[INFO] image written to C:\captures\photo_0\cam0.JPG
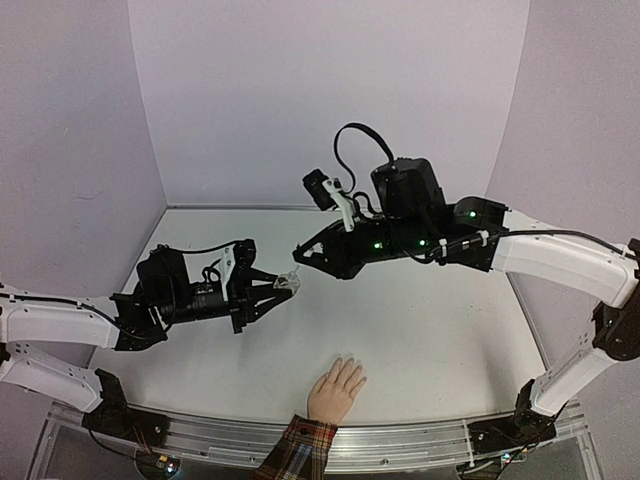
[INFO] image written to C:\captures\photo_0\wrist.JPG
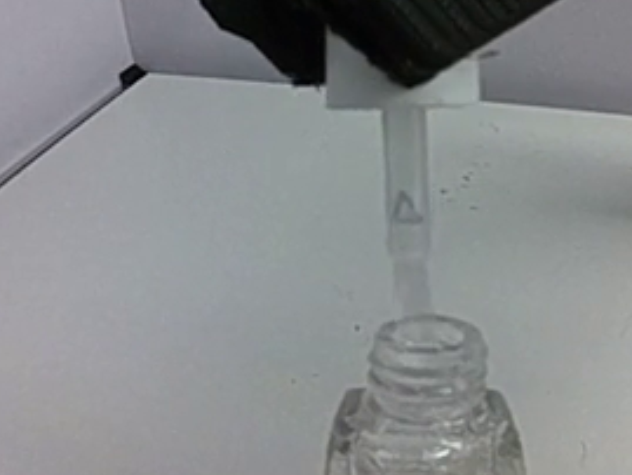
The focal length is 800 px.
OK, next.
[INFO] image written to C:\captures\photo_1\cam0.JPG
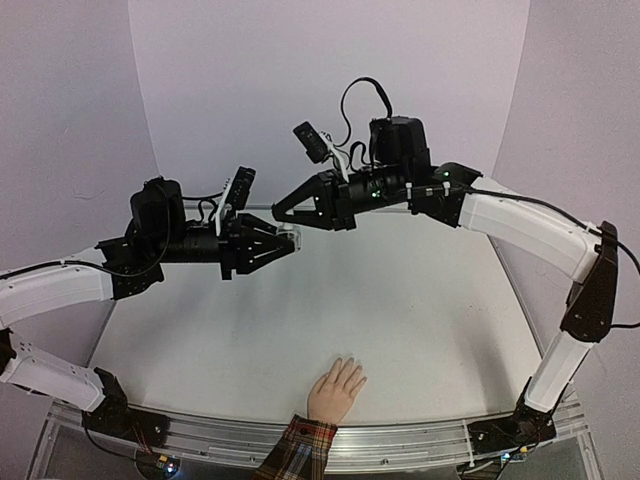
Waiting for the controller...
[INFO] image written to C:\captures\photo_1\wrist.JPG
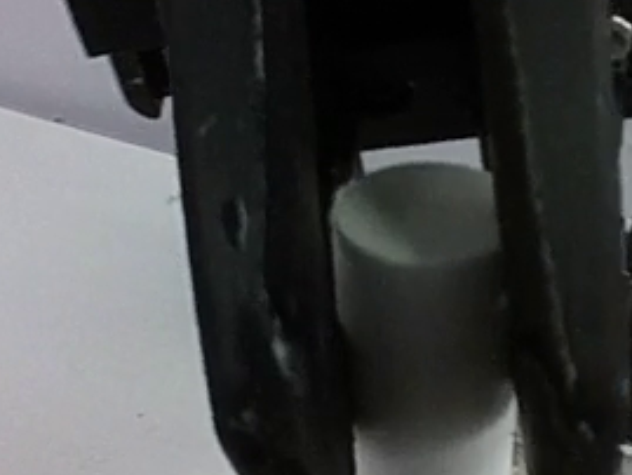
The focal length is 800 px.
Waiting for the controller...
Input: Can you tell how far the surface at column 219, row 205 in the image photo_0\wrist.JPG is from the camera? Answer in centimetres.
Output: 64.6 centimetres
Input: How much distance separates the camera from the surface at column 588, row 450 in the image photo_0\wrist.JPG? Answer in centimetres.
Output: 39.4 centimetres
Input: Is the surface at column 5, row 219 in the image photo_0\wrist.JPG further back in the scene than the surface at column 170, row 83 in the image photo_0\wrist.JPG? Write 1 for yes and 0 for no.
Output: 0
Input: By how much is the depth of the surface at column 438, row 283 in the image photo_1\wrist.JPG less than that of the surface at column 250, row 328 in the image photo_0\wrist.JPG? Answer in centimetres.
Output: 45.6 centimetres
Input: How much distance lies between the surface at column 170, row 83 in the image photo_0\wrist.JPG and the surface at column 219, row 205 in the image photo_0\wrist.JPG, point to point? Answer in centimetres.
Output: 27.7 centimetres
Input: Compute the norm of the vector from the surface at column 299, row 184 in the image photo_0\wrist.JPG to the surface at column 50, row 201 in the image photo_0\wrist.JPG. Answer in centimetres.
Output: 22.6 centimetres
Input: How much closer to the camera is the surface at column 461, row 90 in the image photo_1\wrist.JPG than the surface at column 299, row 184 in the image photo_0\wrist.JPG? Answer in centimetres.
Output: 53.8 centimetres
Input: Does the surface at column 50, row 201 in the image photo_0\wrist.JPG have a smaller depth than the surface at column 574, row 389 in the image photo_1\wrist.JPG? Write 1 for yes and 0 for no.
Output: 0
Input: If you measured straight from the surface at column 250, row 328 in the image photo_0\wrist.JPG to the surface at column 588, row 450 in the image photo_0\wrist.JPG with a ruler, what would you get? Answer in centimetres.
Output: 22.8 centimetres
